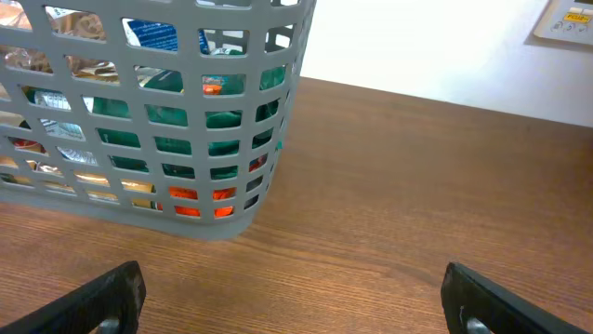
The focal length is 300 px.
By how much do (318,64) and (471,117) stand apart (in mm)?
302

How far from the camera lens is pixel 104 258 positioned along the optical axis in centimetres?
25.4

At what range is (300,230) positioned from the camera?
0.304 meters

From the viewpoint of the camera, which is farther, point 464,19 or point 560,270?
point 464,19

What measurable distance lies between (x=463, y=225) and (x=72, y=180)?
0.380 m

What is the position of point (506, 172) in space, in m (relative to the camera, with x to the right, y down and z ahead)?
(0.299, 0.008, 0.429)

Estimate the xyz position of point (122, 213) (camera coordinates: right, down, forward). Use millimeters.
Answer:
(-153, 41, 263)

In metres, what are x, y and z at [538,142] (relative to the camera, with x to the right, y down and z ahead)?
(0.412, -0.041, 0.512)

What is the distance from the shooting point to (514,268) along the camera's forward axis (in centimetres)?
30.0

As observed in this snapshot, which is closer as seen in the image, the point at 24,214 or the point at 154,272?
the point at 154,272

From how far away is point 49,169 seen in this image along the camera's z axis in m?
0.233

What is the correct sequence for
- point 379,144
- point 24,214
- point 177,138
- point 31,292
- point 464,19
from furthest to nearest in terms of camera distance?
point 464,19 > point 379,144 > point 24,214 > point 31,292 > point 177,138

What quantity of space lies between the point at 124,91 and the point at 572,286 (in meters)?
0.413

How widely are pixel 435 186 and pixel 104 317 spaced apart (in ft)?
1.255

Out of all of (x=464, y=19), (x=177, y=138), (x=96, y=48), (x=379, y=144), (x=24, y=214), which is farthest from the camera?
(x=464, y=19)

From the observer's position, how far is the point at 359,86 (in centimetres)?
60.1

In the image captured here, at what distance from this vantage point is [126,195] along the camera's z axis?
23.4 centimetres

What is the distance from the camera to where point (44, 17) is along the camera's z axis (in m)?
0.137

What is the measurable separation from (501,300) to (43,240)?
0.331 metres

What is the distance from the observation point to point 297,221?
31.2 cm

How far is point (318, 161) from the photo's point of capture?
396 mm

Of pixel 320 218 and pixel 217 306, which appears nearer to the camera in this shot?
pixel 217 306

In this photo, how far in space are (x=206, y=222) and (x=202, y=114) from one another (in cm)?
11.1
